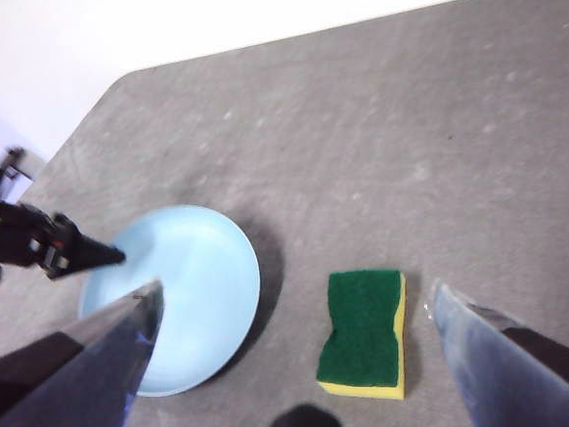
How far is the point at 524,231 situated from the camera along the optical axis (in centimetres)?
38.3

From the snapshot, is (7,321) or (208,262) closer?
(208,262)

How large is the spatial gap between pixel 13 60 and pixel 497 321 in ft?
4.369

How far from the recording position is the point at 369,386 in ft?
1.103

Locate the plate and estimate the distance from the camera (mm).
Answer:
(179,297), 517 mm

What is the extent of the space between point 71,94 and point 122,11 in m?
0.388

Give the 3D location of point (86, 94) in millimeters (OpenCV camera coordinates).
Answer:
(-510, -308, 1156)

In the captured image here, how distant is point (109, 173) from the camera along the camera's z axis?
78.2 cm

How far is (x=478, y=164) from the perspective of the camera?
1.467 ft

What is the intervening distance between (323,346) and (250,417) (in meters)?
0.089

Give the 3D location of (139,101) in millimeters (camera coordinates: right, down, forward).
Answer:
(-298, -231, 917)

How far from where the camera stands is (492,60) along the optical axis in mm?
530

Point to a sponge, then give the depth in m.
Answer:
(363, 331), 0.361 m

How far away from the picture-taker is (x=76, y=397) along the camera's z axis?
0.088 metres

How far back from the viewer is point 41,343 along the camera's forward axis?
3.61 inches

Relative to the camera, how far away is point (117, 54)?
99.8cm

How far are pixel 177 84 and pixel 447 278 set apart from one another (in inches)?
27.17

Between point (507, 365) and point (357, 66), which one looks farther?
point (357, 66)

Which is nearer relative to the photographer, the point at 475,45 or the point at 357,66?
the point at 475,45
